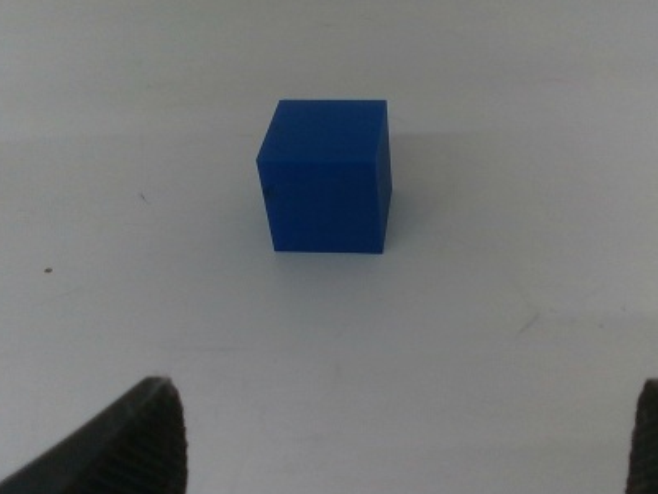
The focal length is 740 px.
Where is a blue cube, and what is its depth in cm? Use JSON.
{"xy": [324, 176], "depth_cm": 31.1}
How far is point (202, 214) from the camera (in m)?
0.368
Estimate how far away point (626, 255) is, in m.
0.322
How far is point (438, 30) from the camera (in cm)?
51.6
